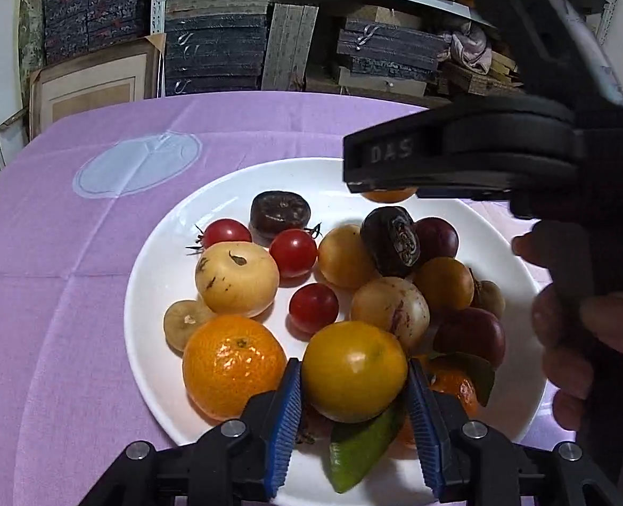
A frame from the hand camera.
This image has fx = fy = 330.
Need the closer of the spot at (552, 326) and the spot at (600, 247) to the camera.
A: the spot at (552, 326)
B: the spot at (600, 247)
B
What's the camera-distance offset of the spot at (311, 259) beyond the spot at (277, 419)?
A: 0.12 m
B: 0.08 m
A
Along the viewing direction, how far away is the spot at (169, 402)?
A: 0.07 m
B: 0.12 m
B
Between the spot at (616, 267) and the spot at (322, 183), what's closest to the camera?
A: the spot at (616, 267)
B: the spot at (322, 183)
A
